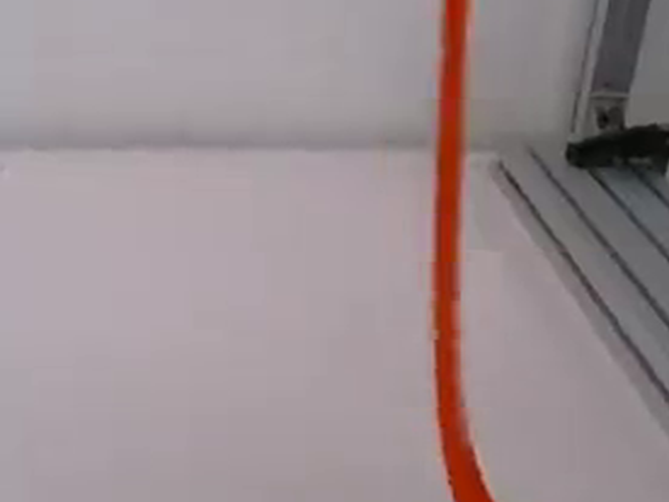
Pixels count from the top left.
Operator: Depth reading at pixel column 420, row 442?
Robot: Roughly 51.5 centimeters.
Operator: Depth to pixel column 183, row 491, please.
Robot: Roughly 47.5 centimeters.
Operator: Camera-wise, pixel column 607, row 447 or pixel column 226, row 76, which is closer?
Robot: Pixel column 607, row 447.
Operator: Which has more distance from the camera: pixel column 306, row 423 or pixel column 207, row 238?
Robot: Pixel column 207, row 238.
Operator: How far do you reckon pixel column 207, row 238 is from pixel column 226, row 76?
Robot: Roughly 18.6 centimeters.
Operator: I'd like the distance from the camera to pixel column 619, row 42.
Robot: Roughly 80.7 centimeters.
